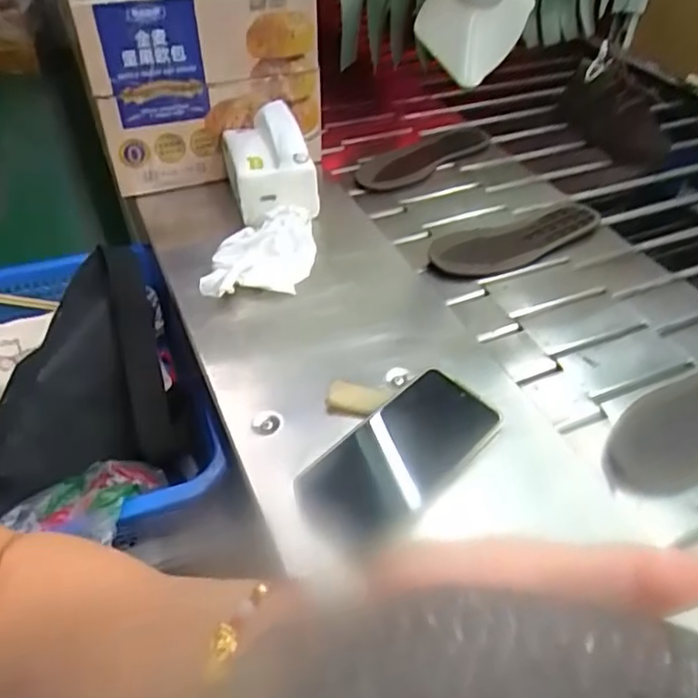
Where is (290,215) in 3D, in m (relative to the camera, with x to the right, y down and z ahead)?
(-0.065, -0.148, 0.680)

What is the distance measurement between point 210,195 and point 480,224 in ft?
1.183

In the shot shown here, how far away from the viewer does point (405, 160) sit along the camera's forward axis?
3.096ft

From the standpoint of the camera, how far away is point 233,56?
3.106 feet

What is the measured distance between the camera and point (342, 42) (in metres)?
1.040

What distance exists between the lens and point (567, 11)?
1110mm

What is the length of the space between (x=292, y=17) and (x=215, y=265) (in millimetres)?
362

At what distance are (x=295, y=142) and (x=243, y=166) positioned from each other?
0.217 feet

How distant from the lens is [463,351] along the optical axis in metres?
0.627

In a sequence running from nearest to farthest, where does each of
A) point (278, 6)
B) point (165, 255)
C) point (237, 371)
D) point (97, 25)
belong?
point (237, 371)
point (97, 25)
point (278, 6)
point (165, 255)

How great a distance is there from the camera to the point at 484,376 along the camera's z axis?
0.596 m

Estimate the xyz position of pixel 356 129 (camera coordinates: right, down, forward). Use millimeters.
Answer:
(13, -377, 1053)

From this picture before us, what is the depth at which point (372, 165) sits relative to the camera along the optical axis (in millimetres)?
948

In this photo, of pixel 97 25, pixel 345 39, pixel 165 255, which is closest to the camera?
pixel 97 25

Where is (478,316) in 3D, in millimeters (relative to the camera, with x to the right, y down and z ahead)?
(146, -36, 693)

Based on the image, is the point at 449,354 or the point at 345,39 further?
the point at 345,39

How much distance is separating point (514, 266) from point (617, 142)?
1.400ft

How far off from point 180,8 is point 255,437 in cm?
50.3

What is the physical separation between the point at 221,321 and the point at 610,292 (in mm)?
450

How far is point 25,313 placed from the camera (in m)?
0.763

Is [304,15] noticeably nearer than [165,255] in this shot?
Yes

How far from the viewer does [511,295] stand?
0.718m

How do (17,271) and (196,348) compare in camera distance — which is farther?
(17,271)
